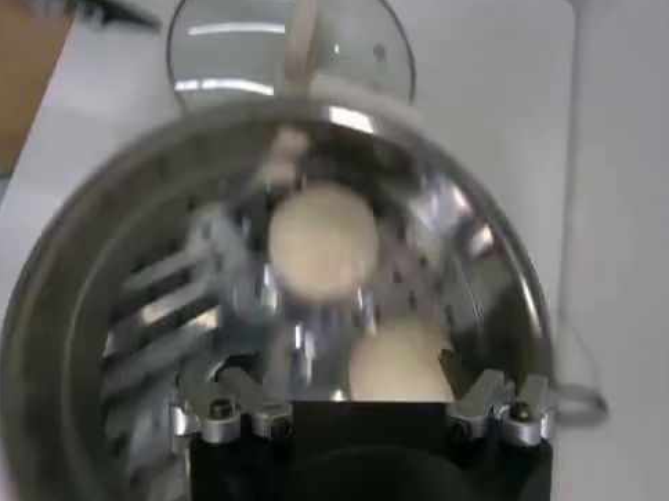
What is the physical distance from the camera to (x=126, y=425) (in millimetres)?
276

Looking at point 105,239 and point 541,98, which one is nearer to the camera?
point 105,239

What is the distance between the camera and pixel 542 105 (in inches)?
22.62

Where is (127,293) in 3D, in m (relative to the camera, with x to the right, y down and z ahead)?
(-0.135, 0.028, 0.293)

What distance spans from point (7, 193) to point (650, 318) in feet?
2.196

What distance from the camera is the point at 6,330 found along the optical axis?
8.45 inches

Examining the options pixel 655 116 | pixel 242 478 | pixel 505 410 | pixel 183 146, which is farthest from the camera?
pixel 655 116

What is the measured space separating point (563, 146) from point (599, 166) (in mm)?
60

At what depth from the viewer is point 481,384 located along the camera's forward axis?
174 mm

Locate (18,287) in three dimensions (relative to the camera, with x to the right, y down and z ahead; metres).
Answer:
(-0.154, 0.018, 0.219)

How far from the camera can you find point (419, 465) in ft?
0.427

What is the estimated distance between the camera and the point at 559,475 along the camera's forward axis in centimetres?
46.1

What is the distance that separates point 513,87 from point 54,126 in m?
0.530

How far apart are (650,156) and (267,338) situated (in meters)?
0.444

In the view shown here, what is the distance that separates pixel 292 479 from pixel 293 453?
0.040 feet

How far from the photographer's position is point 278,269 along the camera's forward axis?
29.4 cm

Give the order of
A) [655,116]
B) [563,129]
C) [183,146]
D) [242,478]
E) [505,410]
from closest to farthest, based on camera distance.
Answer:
1. [242,478]
2. [505,410]
3. [183,146]
4. [655,116]
5. [563,129]

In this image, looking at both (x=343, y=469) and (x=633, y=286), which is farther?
(x=633, y=286)

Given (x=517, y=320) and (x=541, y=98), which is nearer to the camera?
(x=517, y=320)

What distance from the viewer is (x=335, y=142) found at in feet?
0.947

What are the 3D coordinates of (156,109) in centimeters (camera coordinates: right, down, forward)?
(-18.9, -14.9, 47.8)

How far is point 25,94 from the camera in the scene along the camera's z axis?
1190 millimetres

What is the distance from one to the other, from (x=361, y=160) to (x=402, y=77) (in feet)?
0.918
